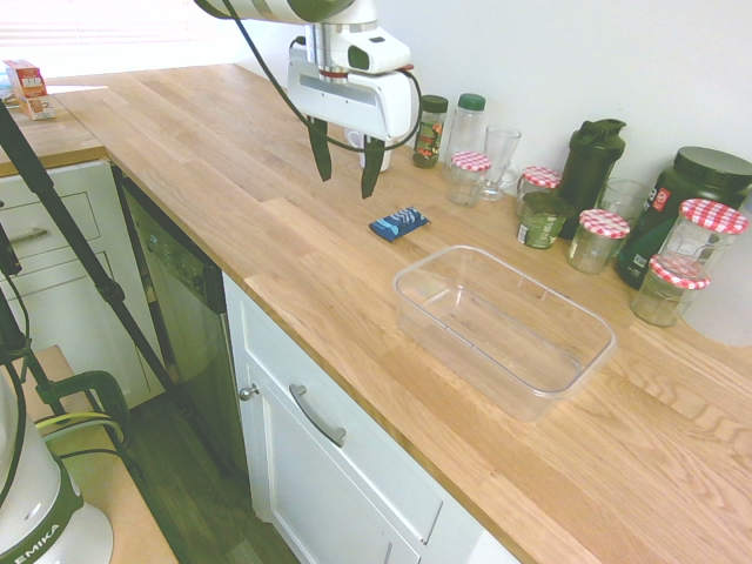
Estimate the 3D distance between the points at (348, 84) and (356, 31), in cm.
6.4
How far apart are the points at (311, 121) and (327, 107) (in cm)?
5.1
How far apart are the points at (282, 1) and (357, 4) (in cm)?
10.5
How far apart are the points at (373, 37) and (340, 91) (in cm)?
8.0
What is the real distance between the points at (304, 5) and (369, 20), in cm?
12.3
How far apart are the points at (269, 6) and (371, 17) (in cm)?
12.8
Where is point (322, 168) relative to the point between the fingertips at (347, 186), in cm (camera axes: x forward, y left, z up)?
0.3, 3.7, 2.7
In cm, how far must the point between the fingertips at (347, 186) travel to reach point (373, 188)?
5.1
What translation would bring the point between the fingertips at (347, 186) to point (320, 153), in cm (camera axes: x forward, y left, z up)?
-0.9, 3.9, 4.6
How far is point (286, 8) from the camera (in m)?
0.443
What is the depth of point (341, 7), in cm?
45.9
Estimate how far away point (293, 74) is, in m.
0.624
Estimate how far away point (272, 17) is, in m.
0.470
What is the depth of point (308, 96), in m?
0.623
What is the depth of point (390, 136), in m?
0.558
